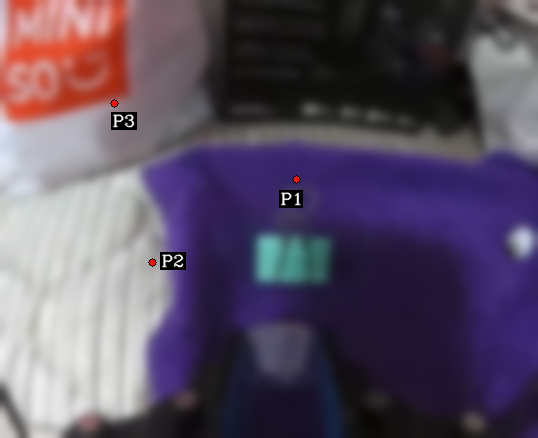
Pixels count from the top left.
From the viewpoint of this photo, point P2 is 19.0 centimeters away.
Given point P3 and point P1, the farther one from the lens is point P1.
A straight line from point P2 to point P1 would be 10.8 centimeters long.
